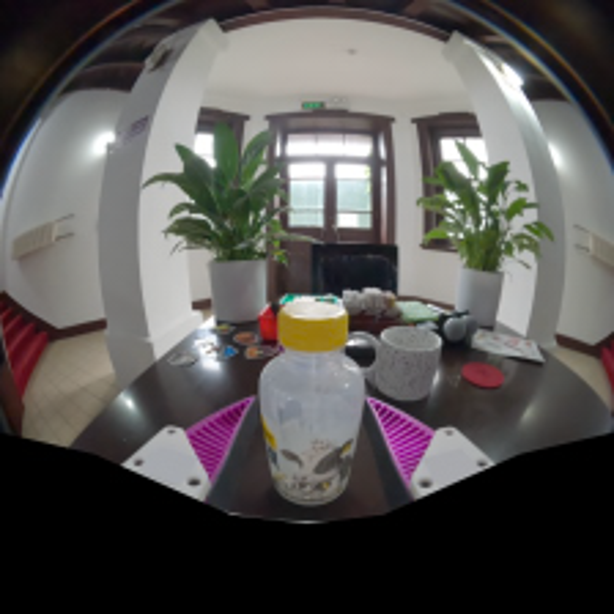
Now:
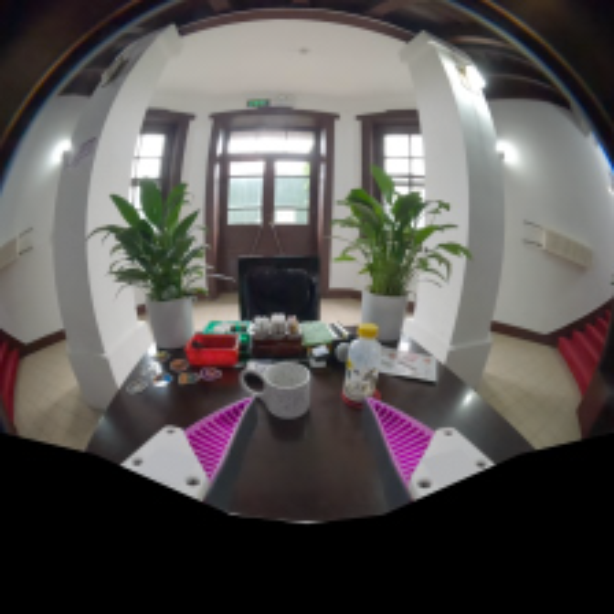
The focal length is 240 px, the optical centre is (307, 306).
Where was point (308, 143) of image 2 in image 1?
[366, 147]
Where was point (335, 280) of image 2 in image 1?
[403, 287]
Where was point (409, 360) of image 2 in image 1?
[513, 343]
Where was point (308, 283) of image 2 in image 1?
[390, 272]
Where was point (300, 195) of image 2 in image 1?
[362, 199]
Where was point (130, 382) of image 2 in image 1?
[173, 354]
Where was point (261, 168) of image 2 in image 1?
[321, 171]
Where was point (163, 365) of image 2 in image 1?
[223, 338]
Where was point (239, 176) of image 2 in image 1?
[299, 179]
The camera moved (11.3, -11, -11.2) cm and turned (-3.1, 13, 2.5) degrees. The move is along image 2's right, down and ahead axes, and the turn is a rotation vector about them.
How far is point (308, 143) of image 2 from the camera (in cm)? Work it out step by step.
Match in image 1: (366, 147)
Lens distortion: too large to triangulate
Estimated depth ≈ 318.4 cm
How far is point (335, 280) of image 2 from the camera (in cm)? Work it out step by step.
Match in image 1: (403, 287)
Lens distortion: small
Corrected for the turn = (403, 287) rotated by (3.1, -13, -2.5) degrees = (343, 273)
Parallax in x = 343 − 335 = 8 px, too small to triangulate
Estimated depth ≈ 362.5 cm
